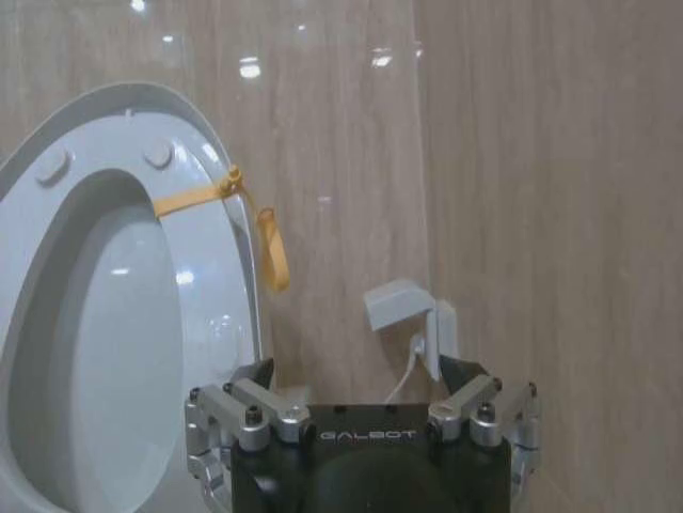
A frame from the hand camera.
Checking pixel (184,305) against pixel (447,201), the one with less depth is pixel (184,305).
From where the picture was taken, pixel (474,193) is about 487 mm away.
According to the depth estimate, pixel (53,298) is 415 mm from the camera.
